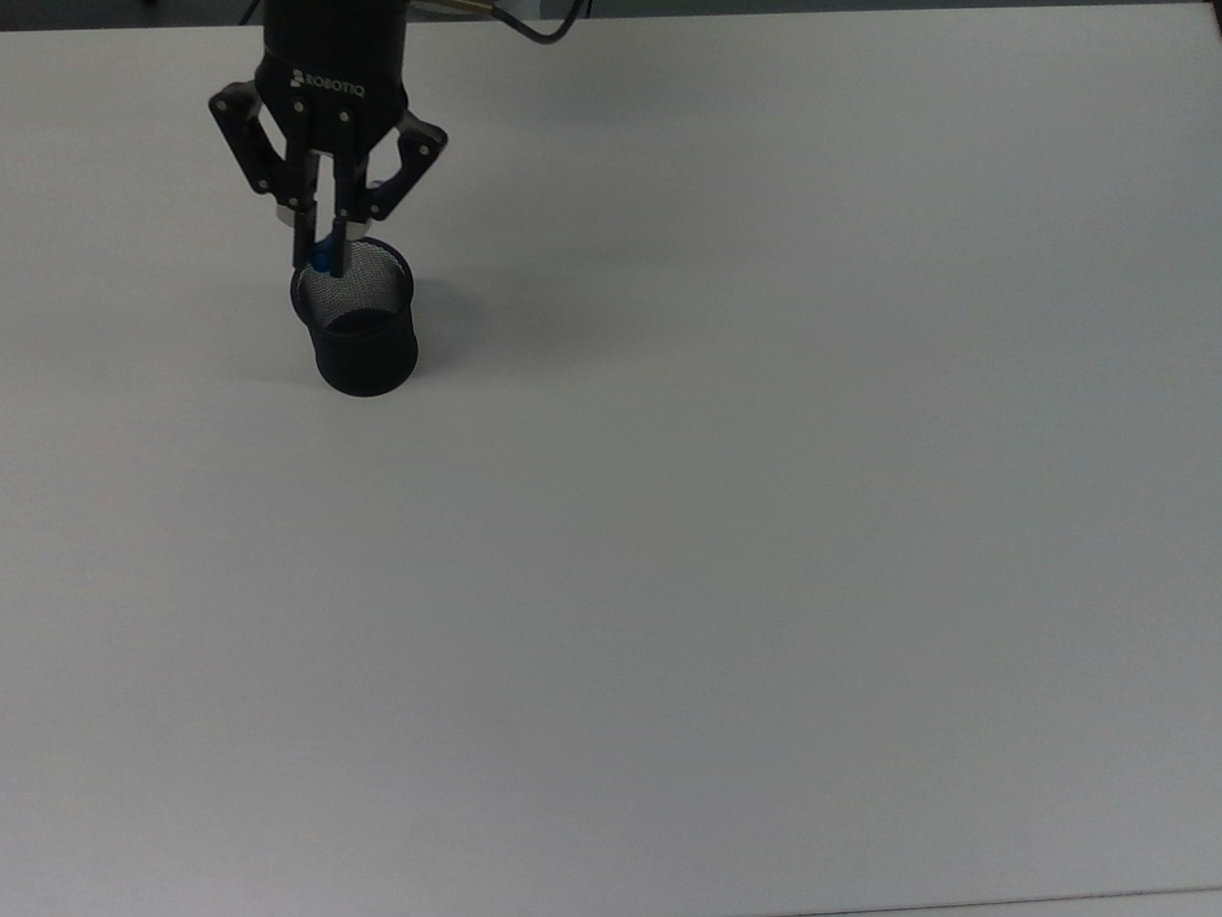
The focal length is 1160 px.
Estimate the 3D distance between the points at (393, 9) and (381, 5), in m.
0.010
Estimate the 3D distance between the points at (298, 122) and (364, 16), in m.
0.076
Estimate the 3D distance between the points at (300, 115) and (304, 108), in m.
0.005
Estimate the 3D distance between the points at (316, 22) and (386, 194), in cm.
10.3
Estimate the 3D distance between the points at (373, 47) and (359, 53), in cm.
0.9
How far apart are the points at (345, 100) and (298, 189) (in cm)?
6.1
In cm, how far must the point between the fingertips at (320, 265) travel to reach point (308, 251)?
1.1
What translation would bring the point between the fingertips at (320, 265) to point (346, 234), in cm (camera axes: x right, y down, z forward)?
2.0, -1.5, -2.1
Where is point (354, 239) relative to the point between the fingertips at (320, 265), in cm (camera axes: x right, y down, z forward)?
2.4, -1.2, -2.0
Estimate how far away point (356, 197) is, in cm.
66.5
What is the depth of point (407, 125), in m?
0.641
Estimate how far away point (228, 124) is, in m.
0.647
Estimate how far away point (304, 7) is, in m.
0.583
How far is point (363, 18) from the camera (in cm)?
58.8
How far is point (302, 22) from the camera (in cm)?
58.8
